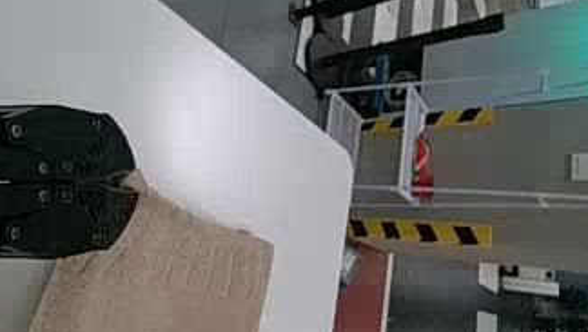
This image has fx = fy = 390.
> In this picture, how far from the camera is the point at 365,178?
The point at 365,178 sits about 234.6 cm away.
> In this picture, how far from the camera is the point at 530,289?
The point at 530,289 sits about 785.1 cm away.
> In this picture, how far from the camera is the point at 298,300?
The point at 298,300 sits about 52.0 cm away.
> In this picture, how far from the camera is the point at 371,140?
The point at 371,140 sits about 239.8 cm away.
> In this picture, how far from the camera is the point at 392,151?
The point at 392,151 sits about 229.6 cm away.
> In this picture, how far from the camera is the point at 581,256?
The point at 581,256 sits about 183.2 cm away.
